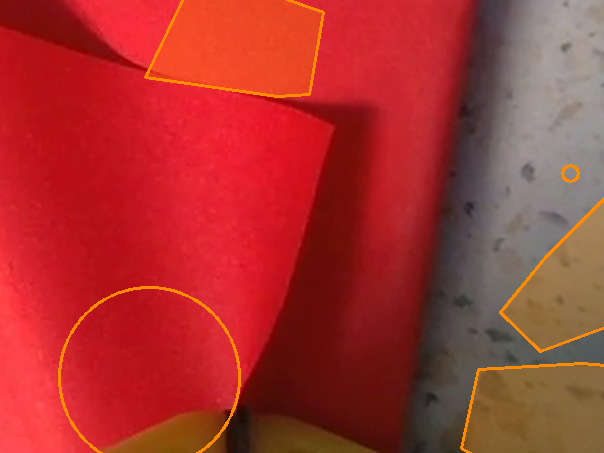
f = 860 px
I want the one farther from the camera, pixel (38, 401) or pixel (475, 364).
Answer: Pixel (38, 401) is farther.
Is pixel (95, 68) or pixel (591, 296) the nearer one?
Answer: Pixel (591, 296) is the nearer one.
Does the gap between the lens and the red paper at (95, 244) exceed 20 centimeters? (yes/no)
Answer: No.
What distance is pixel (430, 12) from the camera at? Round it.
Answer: 8 centimeters from the camera.
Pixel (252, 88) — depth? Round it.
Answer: That's 9 centimeters.
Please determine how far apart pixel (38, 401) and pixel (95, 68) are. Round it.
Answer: 5 centimeters
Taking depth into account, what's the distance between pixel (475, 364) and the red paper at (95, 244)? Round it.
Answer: It comes to 5 centimeters.
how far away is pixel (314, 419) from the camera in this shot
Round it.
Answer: I'd say 10 centimeters.
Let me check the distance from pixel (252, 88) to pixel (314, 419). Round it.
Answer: About 4 centimeters, straight-line.
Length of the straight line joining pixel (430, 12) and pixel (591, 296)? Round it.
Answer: Around 3 centimeters.
